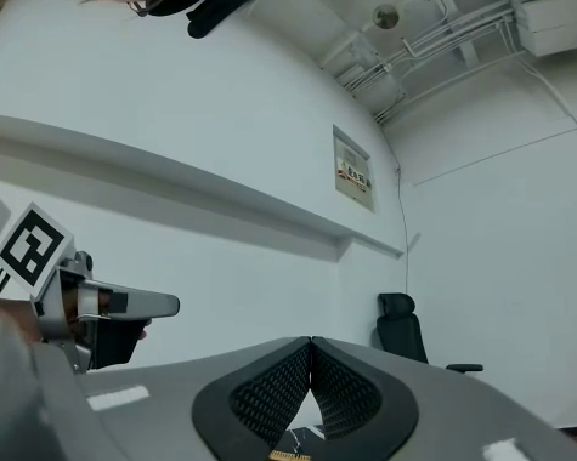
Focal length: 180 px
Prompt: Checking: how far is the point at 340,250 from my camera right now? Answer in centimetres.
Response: 102.7 centimetres

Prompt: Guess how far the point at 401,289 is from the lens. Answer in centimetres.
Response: 120.1 centimetres

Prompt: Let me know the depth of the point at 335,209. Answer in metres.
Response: 0.885 metres

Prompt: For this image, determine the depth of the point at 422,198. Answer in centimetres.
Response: 131.0 centimetres

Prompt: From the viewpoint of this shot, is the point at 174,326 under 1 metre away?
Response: yes

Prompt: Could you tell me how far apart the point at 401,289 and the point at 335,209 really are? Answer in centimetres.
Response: 90.4 centimetres

